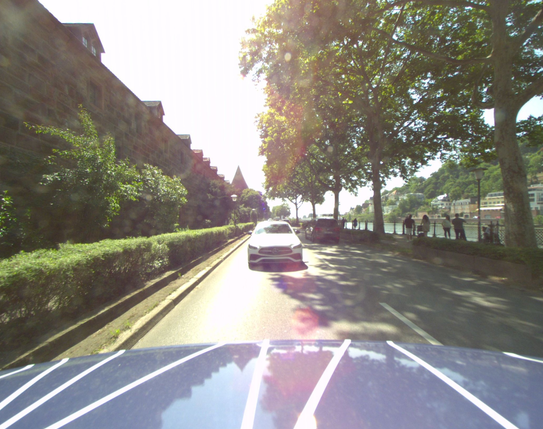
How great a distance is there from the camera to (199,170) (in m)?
28.6

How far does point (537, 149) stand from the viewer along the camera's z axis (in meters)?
14.4

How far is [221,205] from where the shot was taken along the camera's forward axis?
2961 cm

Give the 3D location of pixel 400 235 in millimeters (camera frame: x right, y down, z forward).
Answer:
(11874, 1940, 22457)

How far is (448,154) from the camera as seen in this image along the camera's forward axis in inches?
801

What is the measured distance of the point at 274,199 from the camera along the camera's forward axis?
6581cm

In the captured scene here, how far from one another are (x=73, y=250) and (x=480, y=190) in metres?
16.9

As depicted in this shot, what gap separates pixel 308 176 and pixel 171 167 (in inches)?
1103

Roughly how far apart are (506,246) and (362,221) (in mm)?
24856

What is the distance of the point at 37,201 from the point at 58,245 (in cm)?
294

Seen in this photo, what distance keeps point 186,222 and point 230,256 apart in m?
14.5

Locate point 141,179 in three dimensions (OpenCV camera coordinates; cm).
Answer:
(-685, -183, 1256)

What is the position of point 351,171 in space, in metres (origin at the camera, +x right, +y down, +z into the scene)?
(11.48, -6.19, 35.15)

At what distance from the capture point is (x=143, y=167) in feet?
43.5

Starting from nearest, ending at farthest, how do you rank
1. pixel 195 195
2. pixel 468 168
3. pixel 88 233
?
pixel 88 233
pixel 468 168
pixel 195 195

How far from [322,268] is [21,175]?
30.4 ft

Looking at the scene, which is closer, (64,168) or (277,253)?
(277,253)

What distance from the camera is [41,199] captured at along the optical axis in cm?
827

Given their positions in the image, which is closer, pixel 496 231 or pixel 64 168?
pixel 64 168

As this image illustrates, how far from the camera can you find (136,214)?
42.1ft

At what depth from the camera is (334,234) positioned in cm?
1441

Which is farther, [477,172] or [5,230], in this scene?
[477,172]

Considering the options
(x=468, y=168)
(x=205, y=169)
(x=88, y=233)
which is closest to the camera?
(x=88, y=233)
